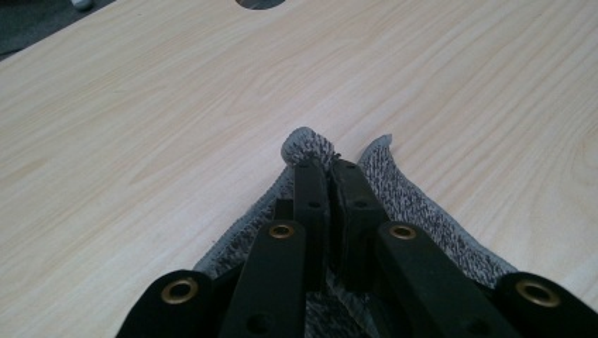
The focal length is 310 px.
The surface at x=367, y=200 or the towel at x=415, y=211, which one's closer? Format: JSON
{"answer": "surface at x=367, y=200"}
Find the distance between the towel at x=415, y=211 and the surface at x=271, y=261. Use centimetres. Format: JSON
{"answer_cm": 11.8}
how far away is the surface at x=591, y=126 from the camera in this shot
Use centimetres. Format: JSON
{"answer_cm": 18.4}
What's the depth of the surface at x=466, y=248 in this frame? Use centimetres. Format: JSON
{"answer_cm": 14.6}
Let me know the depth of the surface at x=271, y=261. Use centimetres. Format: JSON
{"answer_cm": 6.4}
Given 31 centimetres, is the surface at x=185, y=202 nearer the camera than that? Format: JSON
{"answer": true}
